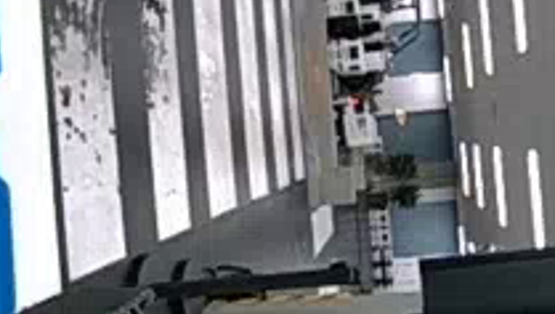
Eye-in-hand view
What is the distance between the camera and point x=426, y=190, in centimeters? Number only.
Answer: 1261.6
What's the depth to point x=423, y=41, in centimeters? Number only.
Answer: 1244.3
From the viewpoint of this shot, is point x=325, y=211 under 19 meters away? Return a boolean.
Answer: True
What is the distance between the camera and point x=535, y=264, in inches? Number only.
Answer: 65.6
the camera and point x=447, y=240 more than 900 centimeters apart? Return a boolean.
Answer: True
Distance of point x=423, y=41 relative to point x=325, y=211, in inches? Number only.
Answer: 232.8
